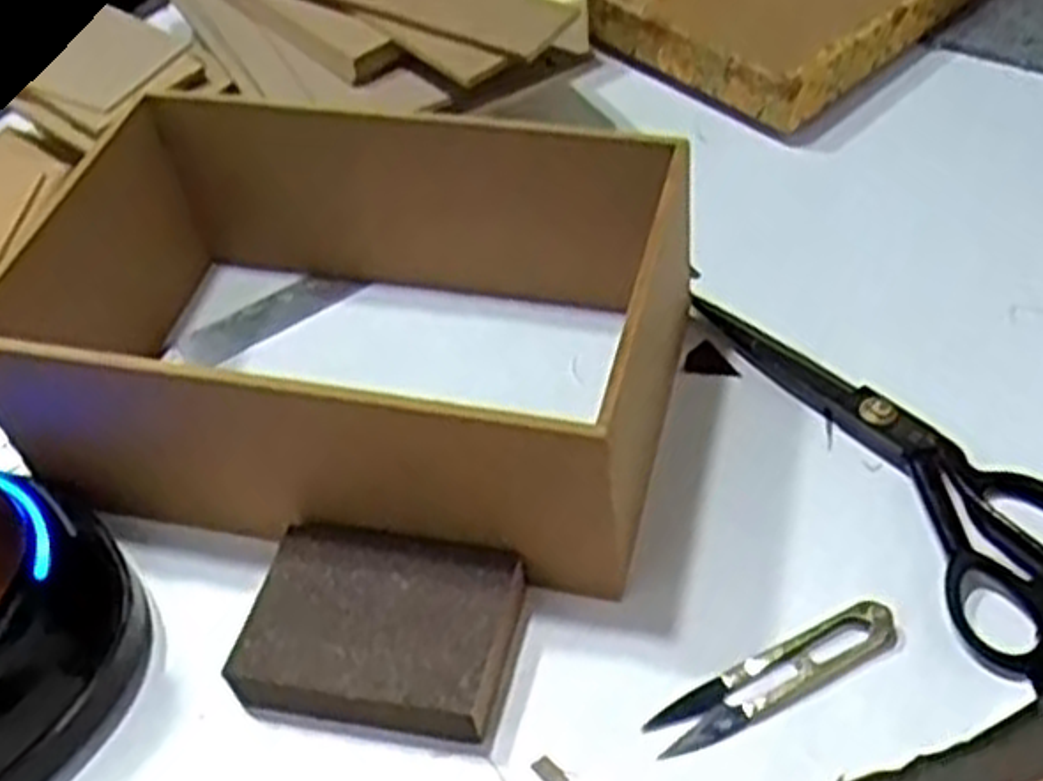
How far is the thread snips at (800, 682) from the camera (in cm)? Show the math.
Edge pixels: (644, 732), (888, 606)
Physical size ≈ 10.3 cm
Apparent size = sqrt((888 - 644)^2 + (732 - 606)^2) = 275 px
Focal length ≈ 1180 px
Distance from the camera = focal length * physical size / apparent size = 1180 * 10.3 / 275 = 44.2 cm
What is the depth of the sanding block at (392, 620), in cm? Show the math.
Edge pixels: (250, 608), (514, 652)
Physical size ≈ 10.3 cm
Apparent size = sqrt((514 - 250)^2 + (652 - 608)^2) = 268 px
Distance from the camera = focal length * physical size / apparent size = 1180 * 10.3 / 268 = 45.4 cm
